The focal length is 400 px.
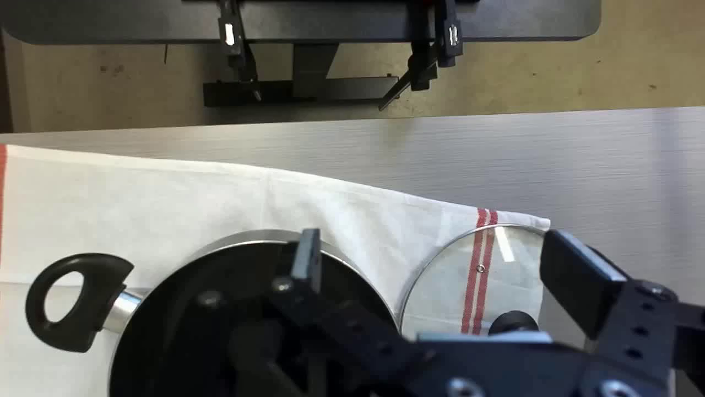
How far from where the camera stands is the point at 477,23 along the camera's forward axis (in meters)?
0.457

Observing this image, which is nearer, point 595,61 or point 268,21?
point 268,21

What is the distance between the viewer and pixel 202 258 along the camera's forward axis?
341 mm

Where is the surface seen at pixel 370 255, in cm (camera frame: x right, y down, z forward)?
(2.2, 6.2, 46.1)

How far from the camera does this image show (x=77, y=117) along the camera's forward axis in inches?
45.44

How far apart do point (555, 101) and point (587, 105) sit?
11.8 centimetres

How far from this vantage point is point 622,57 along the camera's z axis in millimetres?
1391

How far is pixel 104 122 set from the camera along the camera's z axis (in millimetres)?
1163

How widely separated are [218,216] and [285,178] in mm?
84

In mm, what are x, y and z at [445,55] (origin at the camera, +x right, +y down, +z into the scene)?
(98, -151, 421)

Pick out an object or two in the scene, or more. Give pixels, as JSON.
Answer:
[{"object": "glass lid", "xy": [451, 287]}]

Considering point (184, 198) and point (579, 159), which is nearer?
point (184, 198)

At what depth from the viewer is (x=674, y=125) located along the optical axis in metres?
0.501

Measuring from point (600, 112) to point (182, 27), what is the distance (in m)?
0.484

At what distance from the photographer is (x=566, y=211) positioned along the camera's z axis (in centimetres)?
48.2

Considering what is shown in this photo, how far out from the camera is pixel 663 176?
50.0 cm

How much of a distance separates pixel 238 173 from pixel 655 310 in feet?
1.303

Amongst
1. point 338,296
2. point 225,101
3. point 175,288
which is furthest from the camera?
point 225,101
